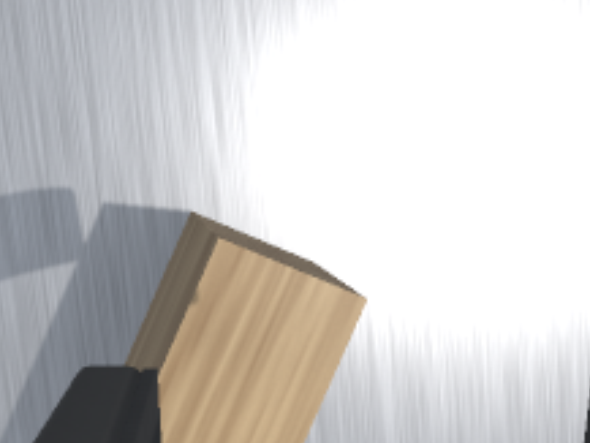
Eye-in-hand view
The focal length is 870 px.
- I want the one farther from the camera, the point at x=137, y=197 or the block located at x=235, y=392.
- the point at x=137, y=197
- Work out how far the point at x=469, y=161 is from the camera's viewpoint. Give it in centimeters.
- 23.5cm
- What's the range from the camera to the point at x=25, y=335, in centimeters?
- 21.2cm
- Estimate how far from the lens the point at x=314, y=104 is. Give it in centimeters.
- 22.2cm
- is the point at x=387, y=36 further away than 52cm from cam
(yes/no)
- no
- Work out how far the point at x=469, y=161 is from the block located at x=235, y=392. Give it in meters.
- 0.094m
